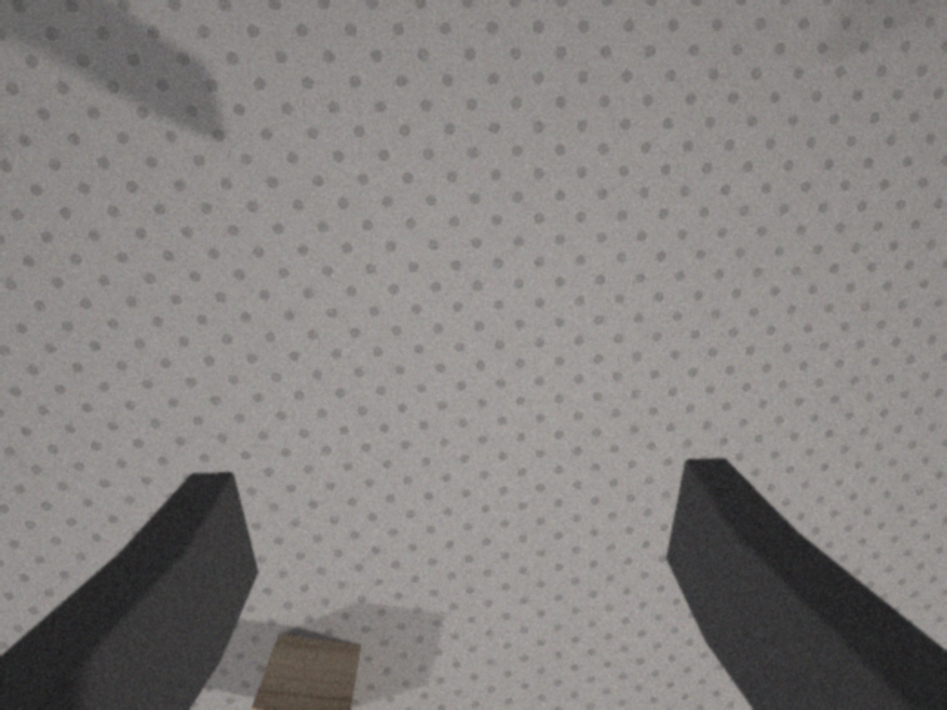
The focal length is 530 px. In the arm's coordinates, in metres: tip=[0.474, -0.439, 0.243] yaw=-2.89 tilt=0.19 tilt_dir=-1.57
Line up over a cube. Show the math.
Cube: at (308, 675)
Where the gripper would land: (442, 325)
Error right in the image ≈ -0.068 m
Error up in the image ≈ -0.159 m
Image right, in the arm's axes = (cos(yaw), sin(yaw)) = (cos(-2.89), sin(-2.89)) = (-0.969, -0.249)
Image up, in the arm's axes = (-sin(yaw), cos(yaw)) = (0.249, -0.969)
Move = error right × image right + error up × image up = -0.068 × (-0.969, -0.249) + (-0.159) × (0.249, -0.969) = (0.026, 0.171) m
New position = tip + move = (0.474, -0.439) + (0.026, 0.171) = (0.500, -0.268) m
Length of the move = √(0.026² + 0.171²) = 0.173 m
Lined up already (within 0.02 m)? 0.173 ≥ 0.02, so no
